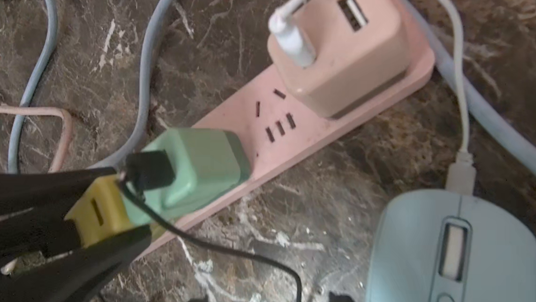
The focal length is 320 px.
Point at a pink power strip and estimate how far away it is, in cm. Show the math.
Location: (281, 132)
Opposite edges: (264, 70), (314, 152)
Size in pixels = √((314 - 264)² + (152 - 70)²) = 96 px
Real size ≈ 4.6 cm
Distance from the camera = focal length × real size / size in pixels = 320 × 4.6 / 96 = 15.3 cm
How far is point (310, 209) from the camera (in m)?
0.174
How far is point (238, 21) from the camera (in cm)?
20.6
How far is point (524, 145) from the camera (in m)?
0.124
